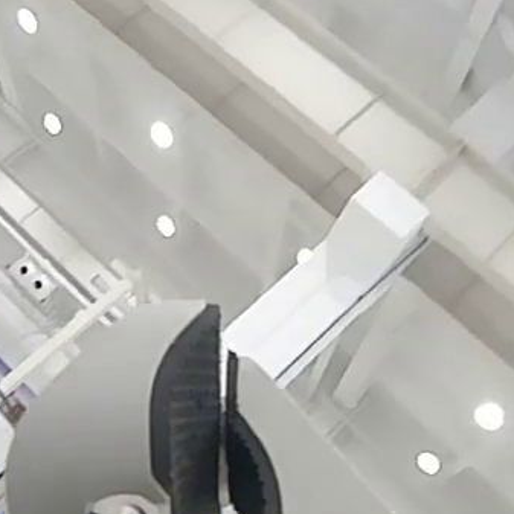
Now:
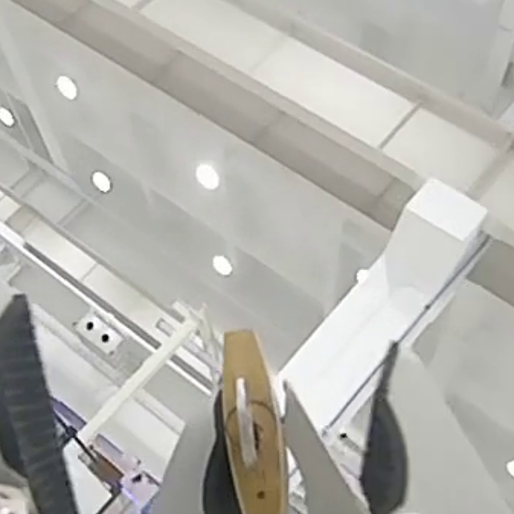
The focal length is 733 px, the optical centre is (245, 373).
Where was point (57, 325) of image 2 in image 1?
out of view
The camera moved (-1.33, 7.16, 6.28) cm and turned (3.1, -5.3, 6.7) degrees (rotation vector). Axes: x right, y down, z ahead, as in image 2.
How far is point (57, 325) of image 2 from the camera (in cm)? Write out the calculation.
In image 1: out of view, so can't triangulate
Estimated depth ~ 661.0 cm
